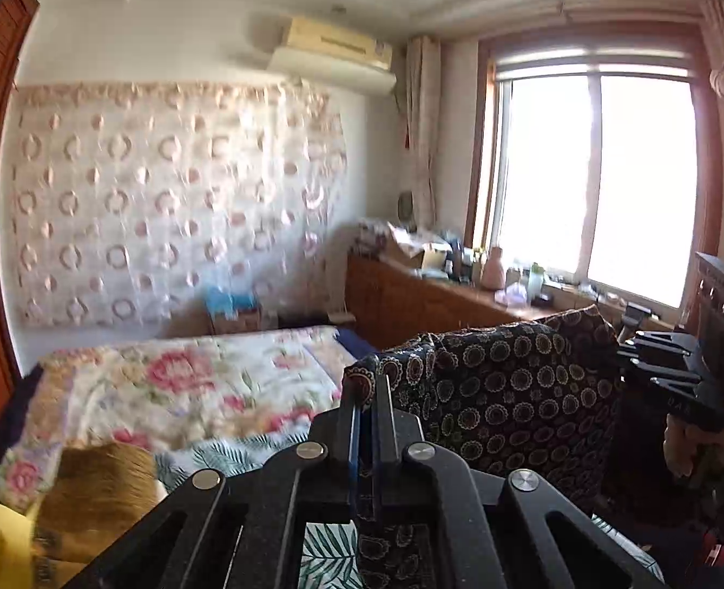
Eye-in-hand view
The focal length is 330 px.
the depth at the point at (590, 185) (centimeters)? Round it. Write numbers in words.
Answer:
One hundred thirty-three centimetres.
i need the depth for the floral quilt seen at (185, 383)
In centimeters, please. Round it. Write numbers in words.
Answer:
Ninety-nine centimetres.
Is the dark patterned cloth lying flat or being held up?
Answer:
Held up
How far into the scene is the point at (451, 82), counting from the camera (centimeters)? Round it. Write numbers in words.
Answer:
One hundred eighty-six centimetres.
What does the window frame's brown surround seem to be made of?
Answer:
Wood
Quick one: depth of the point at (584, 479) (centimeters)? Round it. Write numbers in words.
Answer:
Thirteen centimetres.
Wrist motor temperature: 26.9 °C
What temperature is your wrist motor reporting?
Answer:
My wrist motor is reporting 26.9 °C.
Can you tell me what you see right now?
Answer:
I see a sunlit bedroom with a flower-patterned bed cover, a cluttered ledge by the window, and a dark patterned cloth held up by grippers in front of me.
